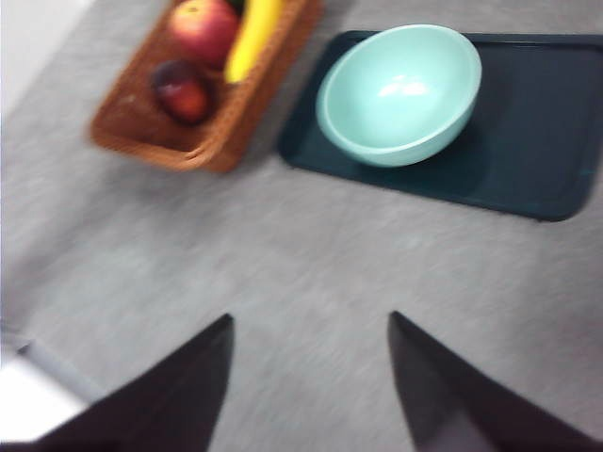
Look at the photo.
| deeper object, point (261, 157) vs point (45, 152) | Point (45, 152) |
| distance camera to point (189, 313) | 0.38 m |
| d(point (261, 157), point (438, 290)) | 0.22 m |
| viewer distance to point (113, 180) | 0.50 m |
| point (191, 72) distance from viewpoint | 0.44 m |
